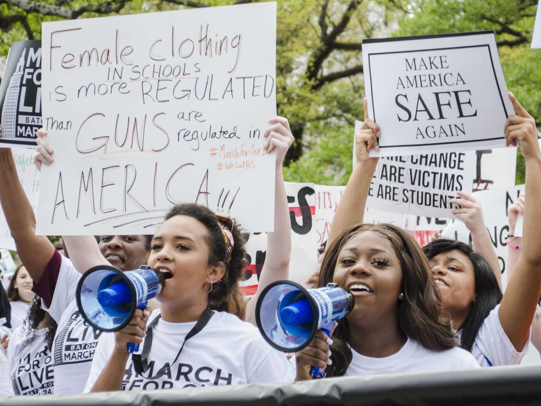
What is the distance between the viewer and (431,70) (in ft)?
10.6

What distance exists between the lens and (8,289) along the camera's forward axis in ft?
21.9

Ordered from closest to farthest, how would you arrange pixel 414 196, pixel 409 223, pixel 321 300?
pixel 321 300, pixel 414 196, pixel 409 223

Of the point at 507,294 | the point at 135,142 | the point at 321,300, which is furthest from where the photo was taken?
the point at 135,142

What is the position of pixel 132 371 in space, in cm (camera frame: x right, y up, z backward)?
(-47, -57, -248)

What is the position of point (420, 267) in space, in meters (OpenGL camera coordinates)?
(0.53, -0.23, -2.56)

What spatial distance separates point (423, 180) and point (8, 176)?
2.44 m

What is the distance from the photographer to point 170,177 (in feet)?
10.3

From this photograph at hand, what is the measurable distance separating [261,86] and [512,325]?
1.40 meters

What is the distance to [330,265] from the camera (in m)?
2.58

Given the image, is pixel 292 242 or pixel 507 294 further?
pixel 292 242

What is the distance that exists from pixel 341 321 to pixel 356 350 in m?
0.11

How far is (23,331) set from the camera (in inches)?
149

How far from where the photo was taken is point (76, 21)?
340 cm

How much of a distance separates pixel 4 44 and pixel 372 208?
10892 mm

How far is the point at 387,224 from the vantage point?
2.69 m

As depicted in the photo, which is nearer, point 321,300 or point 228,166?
point 321,300

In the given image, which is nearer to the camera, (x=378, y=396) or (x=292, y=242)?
(x=378, y=396)

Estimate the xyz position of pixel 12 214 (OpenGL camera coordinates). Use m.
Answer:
(-1.14, -0.05, -3.25)

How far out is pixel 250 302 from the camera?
10.5 feet

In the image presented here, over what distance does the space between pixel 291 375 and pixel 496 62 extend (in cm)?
162

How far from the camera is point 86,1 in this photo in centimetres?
1325

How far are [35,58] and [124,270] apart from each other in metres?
1.13
